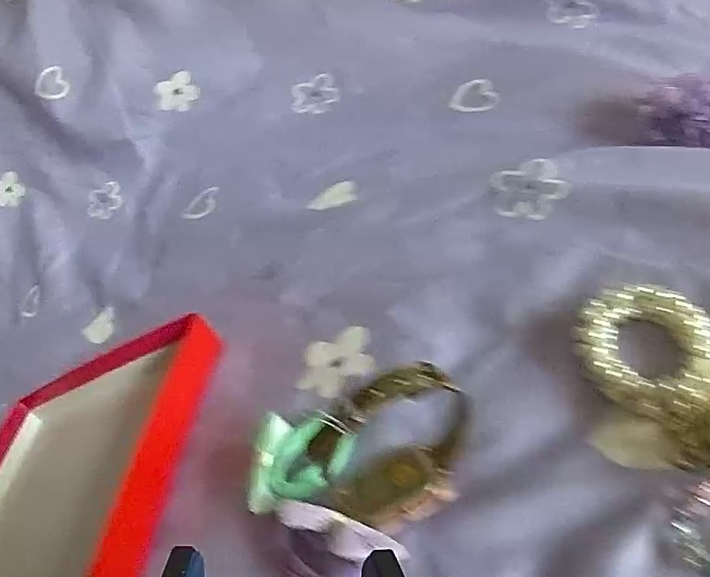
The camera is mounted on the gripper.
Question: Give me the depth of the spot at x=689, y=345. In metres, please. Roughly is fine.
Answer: 0.18 m.

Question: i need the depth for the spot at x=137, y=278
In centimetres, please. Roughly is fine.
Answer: 46 cm.

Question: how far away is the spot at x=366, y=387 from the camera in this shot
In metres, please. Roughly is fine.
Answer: 0.17 m.

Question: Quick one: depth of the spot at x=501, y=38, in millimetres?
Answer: 423 mm.

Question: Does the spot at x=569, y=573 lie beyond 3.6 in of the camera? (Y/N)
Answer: Y.

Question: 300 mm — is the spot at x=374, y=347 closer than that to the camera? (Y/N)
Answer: Y.

